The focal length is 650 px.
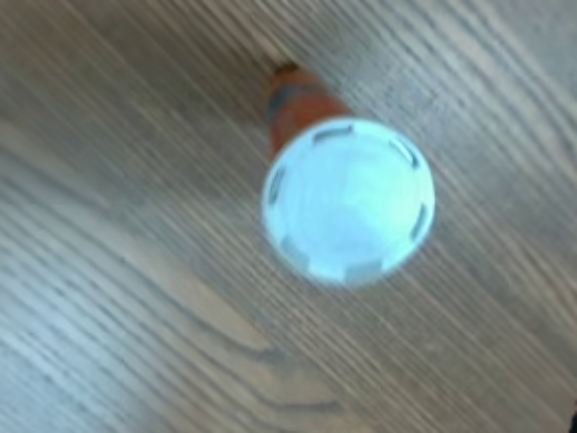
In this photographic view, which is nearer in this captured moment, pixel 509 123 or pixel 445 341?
pixel 509 123

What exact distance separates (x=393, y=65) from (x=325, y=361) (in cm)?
13.1

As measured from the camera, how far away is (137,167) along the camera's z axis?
26.0cm

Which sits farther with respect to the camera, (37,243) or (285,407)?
(285,407)

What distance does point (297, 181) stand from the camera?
0.123 m

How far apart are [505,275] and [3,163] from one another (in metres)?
0.214

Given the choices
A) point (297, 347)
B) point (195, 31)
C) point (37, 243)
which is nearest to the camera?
point (195, 31)

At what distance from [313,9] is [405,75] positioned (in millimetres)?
44

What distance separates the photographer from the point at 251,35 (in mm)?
246

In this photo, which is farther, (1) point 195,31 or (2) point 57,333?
(2) point 57,333

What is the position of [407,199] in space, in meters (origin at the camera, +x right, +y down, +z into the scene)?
(0.023, -0.003, 0.127)

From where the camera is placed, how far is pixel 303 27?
24.7 cm

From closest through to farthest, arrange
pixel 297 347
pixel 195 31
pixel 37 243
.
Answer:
pixel 195 31 < pixel 37 243 < pixel 297 347

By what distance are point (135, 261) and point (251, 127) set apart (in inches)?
2.95

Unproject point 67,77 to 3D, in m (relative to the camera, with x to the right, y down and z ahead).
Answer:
(-0.086, -0.054, 0.247)

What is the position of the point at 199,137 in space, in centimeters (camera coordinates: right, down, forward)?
(-3.6, -3.2, 25.7)

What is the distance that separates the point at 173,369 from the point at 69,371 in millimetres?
46

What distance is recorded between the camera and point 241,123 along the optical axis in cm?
25.7

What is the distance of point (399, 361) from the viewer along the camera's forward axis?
0.964 ft

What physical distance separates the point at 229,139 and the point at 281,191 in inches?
5.43

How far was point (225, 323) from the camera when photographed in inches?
11.14

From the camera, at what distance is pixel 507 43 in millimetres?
253

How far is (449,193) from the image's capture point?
0.889ft
